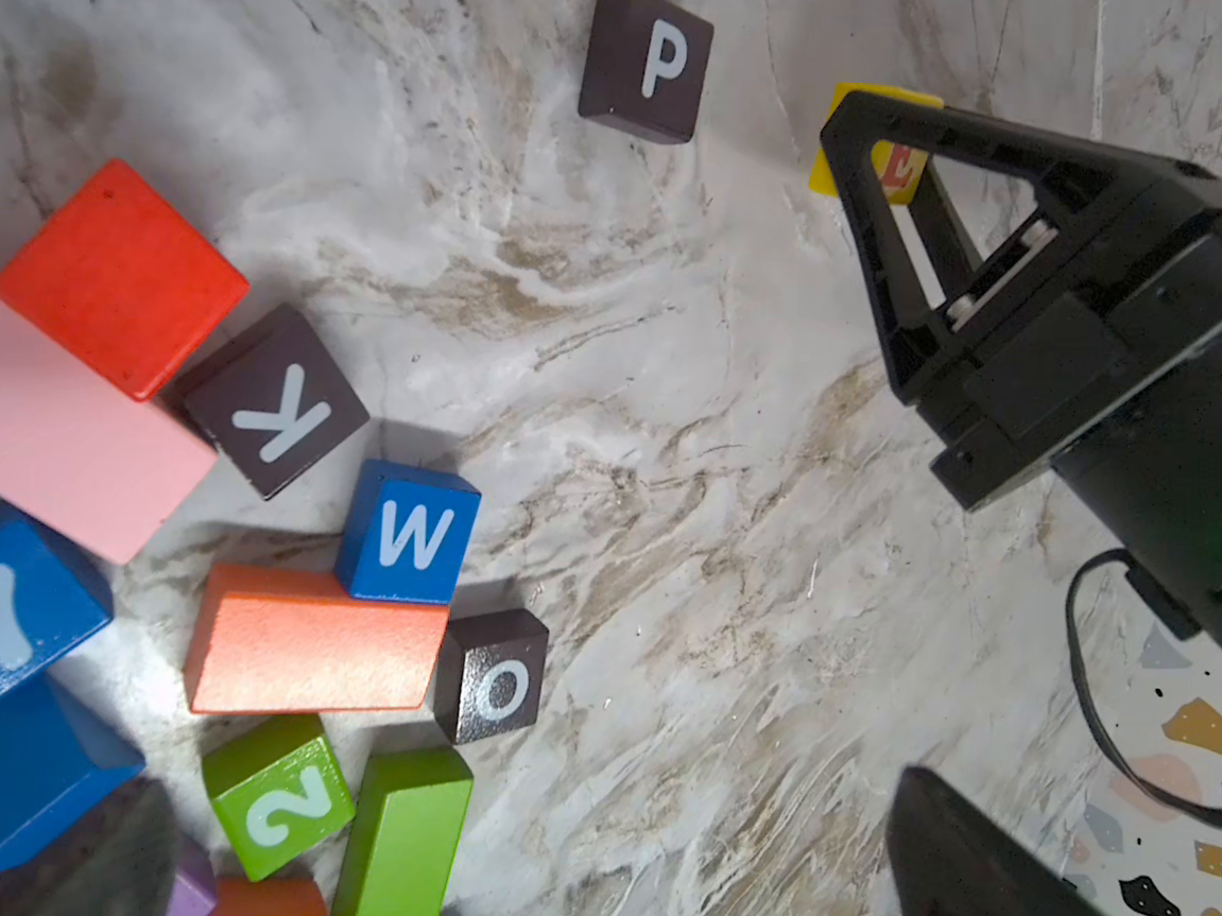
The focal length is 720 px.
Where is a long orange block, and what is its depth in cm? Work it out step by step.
Position in the image: (293, 647)
Edge pixels: (194, 637), (436, 659)
Size in pixels = sqrt((436 - 194)**2 + (659 - 637)**2) = 243 px
Actual size ~ 6.1 cm
Distance = focal length * actual size / size in pixels = 720 * 6.1 / 243 = 18.1 cm
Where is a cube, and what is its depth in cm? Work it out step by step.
Position in the image: (272, 399)
Edge pixels: (228, 342), (316, 460)
Size in pixels = sqrt((316 - 228)**2 + (460 - 342)**2) = 147 px
Actual size ~ 3.1 cm
Distance = focal length * actual size / size in pixels = 720 * 3.1 / 147 = 15.2 cm
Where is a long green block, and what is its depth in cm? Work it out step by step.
Position in the image: (413, 789)
Edge pixels: (346, 853), (448, 877)
Size in pixels = sqrt((448 - 346)**2 + (877 - 853)**2) = 105 px
Actual size ~ 3.2 cm
Distance = focal length * actual size / size in pixels = 720 * 3.2 / 105 = 21.9 cm
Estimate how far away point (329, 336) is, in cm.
17.3
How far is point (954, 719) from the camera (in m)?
0.42
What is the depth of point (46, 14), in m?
0.13
